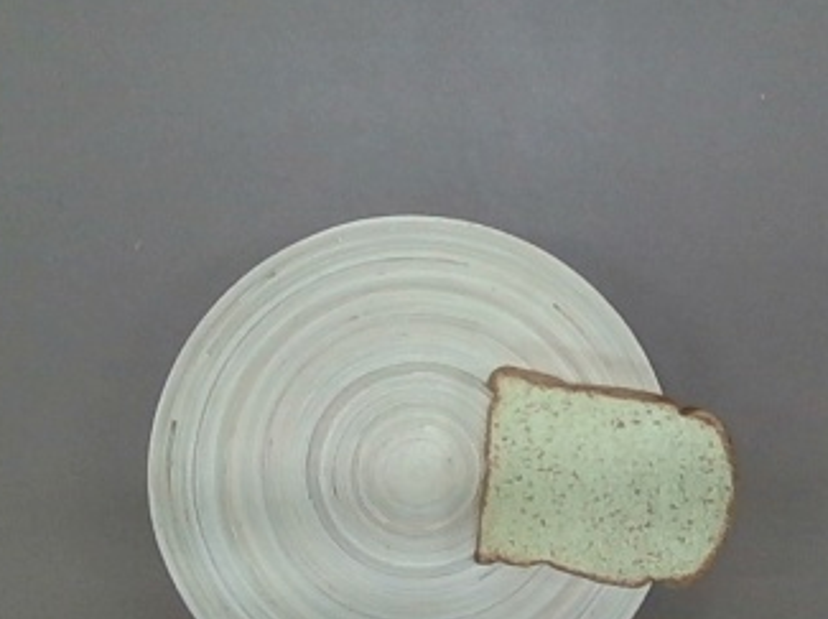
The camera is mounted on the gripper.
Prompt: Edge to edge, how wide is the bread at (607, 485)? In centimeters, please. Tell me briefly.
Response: 14.0 centimeters or so.

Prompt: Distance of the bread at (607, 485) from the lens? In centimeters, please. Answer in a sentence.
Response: It's 55.0 centimeters away.

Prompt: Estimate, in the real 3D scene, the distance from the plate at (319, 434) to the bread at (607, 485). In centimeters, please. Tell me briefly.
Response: Roughly 17.0 centimeters.

